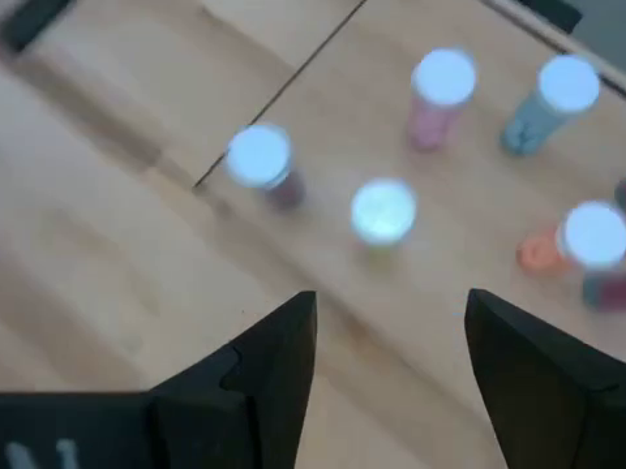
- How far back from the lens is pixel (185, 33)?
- 12.8 in.
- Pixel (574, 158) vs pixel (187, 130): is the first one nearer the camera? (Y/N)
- Y.
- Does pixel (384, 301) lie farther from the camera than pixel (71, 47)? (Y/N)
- N.
